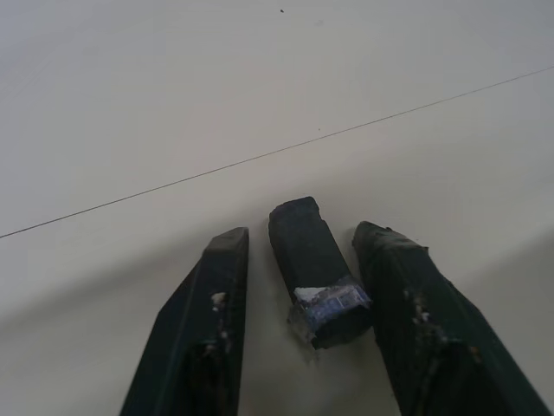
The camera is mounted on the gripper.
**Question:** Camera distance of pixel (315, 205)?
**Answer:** 0.105 m

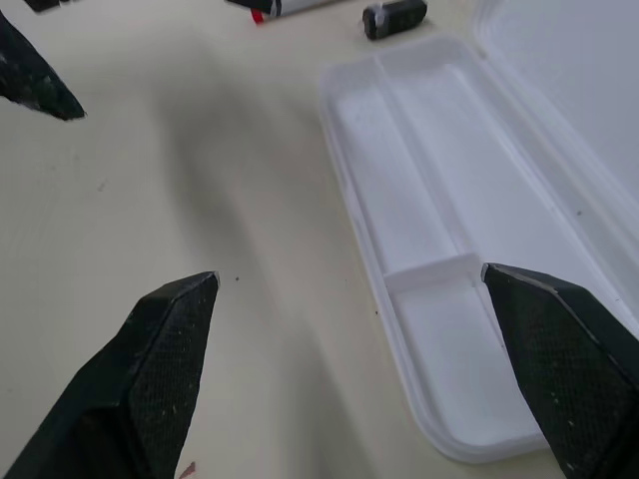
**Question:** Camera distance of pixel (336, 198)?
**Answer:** 0.191 m

